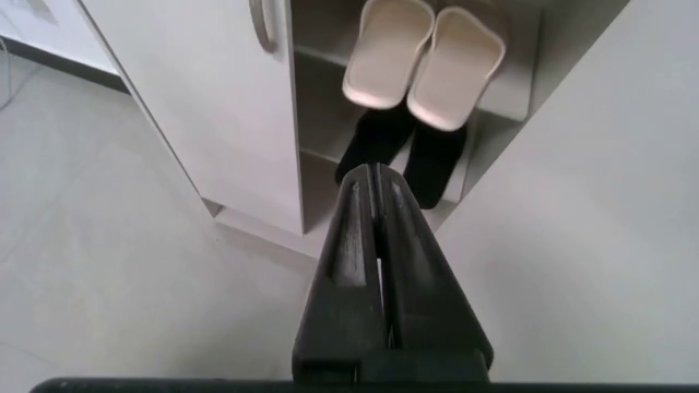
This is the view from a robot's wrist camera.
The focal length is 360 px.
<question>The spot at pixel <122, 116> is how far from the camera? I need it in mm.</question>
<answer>The z-distance from the camera to the spot at pixel <122, 116> is 1139 mm.</answer>
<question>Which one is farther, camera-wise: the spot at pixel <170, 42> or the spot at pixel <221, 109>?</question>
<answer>Between the spot at pixel <221, 109> and the spot at pixel <170, 42>, the one that lies farther from the camera is the spot at pixel <221, 109>.</answer>
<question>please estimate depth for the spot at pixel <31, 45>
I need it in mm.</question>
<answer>The picture puts the spot at pixel <31, 45> at a depth of 1139 mm.</answer>
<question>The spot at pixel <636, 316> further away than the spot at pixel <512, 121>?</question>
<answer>no</answer>
